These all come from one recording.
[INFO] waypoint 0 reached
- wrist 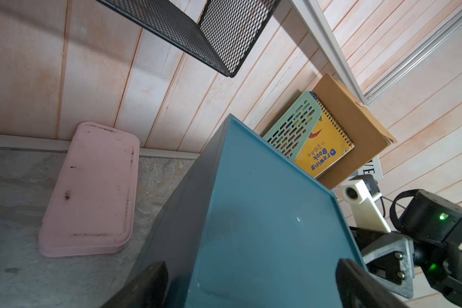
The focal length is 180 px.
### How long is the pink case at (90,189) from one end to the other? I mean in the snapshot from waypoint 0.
199 mm

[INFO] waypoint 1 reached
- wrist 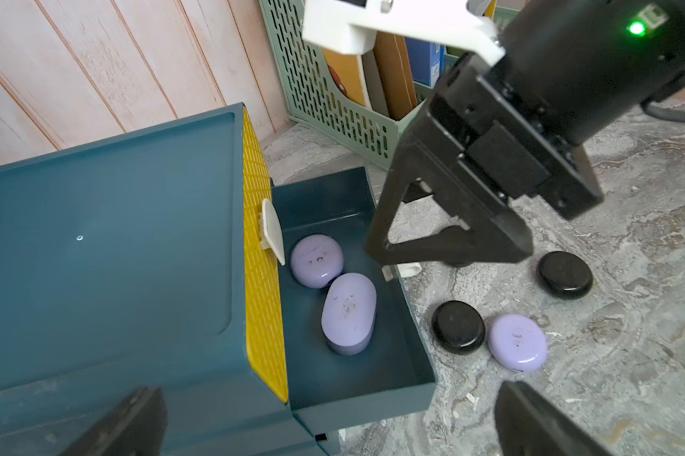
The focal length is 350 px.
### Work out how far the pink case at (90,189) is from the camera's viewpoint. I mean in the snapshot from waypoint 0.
249 mm

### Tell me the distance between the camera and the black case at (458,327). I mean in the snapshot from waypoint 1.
332 mm

